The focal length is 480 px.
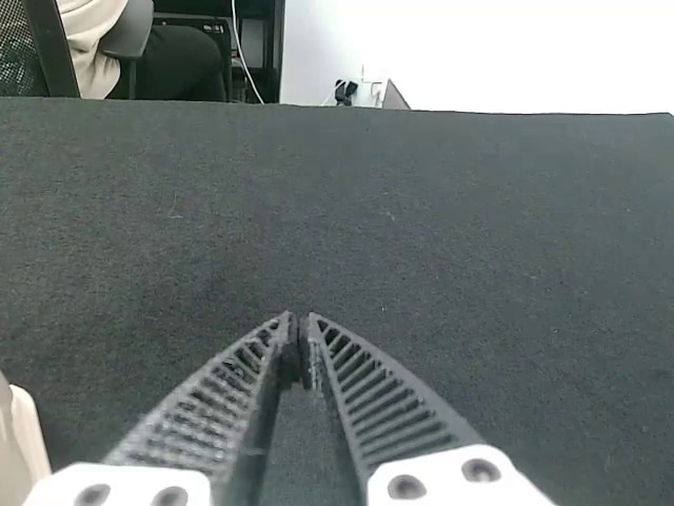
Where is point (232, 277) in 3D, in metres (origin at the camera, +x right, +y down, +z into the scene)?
(-0.053, 0.017, 0.255)

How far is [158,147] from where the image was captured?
13.07 inches

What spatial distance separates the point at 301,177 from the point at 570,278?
18.1 cm

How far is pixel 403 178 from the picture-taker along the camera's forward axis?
34.1 centimetres

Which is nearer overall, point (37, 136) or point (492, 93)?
point (37, 136)

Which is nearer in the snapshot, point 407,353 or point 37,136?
point 407,353

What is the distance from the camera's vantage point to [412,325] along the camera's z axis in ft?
0.818

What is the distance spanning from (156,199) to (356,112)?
0.613 ft

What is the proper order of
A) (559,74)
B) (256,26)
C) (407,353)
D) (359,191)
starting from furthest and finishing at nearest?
1. (256,26)
2. (559,74)
3. (359,191)
4. (407,353)

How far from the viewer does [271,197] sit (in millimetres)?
308

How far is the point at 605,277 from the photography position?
29.3cm

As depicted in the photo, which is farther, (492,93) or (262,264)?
(492,93)

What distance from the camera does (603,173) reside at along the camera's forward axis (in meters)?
0.379

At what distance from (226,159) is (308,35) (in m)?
1.356

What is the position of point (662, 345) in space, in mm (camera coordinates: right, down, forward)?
(180, 54, 260)

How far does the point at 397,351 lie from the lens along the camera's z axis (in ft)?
0.776

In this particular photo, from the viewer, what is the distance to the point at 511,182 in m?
0.355

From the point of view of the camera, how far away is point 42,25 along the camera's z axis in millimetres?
530

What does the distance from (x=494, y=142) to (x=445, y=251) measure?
0.485ft

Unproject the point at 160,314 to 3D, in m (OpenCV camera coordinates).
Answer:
(-0.083, 0.034, 0.234)

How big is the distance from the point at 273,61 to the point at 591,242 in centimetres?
134.3

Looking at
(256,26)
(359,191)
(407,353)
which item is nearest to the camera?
(407,353)

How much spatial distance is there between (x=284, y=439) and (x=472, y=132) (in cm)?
30.1
